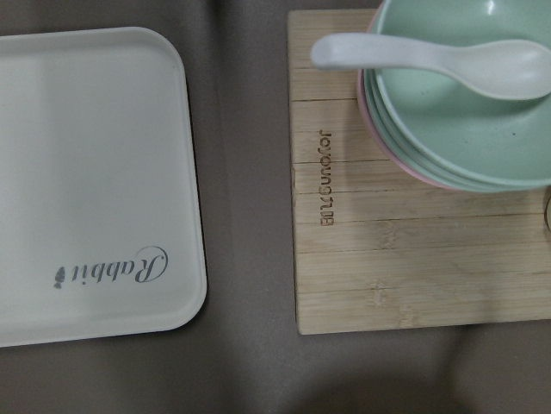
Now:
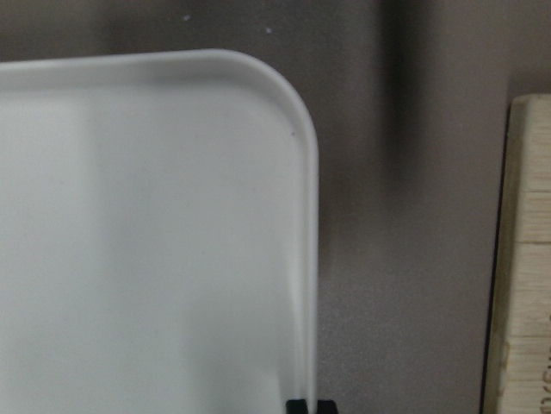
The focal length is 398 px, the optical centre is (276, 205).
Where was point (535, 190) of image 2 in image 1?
[298, 67]
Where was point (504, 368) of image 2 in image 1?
[294, 186]
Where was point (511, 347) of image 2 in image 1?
[296, 170]
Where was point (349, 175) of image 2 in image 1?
[190, 68]
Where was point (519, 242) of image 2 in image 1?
[292, 101]
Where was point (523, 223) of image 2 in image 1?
[293, 88]
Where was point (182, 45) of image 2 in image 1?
out of view
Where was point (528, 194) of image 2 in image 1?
[294, 70]
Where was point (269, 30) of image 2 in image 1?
out of view
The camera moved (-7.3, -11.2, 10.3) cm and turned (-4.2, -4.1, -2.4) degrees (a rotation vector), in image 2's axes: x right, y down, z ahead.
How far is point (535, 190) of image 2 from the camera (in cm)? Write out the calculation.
Same point in image 1: (298, 67)
Lens distortion: small
Corrected for the turn = (298, 67) rotated by (4.2, 4.1, 2.4) degrees = (334, 34)
Disparity in x = 334 - 535 = -201 px
Pixels from centre = 334 - 276 = 58 px
Depth = (focal length * move right - pixels from centre * move ahead) / disparity = (398 * (-7.3) - 58 * 10.3) / (-201) = (-2905.4 - 597.4) / (-201) = -3502.8 / (-201) = 17.4 cm
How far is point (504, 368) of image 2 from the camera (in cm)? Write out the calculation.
Same point in image 1: (294, 186)
Lens distortion: small
Corrected for the turn = (294, 186) rotated by (4.2, 4.1, 2.4) degrees = (324, 158)
Disparity in y = 158 - 368 = -210 px
Pixels from centre = 158 - 205 = -47 px
Depth = (focal length * move down - pixels from centre * move ahead) / disparity = (398 * (-11.2) - (-47) * 10.3) / (-210) = (-4457.6 - (-484.1)) / (-210) = -3973.5 / (-210) = 18.9 cm
